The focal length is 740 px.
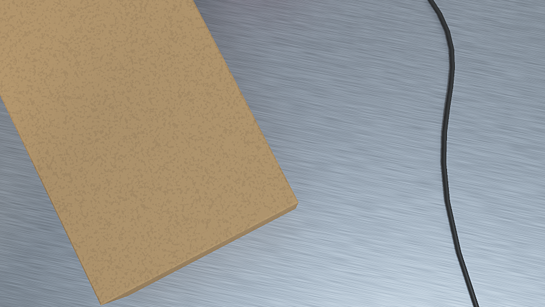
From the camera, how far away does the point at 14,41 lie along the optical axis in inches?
16.13

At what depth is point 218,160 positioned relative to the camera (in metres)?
0.401

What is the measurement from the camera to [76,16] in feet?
1.349

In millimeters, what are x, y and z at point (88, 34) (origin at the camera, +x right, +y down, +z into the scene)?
(-102, -66, 410)

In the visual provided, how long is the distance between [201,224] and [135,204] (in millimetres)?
37

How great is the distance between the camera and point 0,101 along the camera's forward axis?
0.480 meters

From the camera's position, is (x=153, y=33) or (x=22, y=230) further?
(x=22, y=230)

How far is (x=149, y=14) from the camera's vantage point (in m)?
0.411

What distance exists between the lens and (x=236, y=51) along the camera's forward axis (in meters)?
0.483

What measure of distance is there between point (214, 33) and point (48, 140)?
0.137 m

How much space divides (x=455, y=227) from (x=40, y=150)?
0.833 feet

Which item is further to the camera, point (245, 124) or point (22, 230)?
point (22, 230)

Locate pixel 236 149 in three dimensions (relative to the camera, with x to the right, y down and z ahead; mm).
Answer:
(-20, -2, 401)

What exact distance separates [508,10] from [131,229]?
11.04 inches

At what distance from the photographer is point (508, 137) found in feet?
1.556

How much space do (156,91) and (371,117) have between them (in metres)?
0.146

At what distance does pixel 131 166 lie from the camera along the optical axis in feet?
1.315

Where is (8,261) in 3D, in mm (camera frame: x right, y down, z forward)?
(-166, 68, 468)

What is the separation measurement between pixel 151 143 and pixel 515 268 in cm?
23.9

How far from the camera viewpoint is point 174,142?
1.319 ft
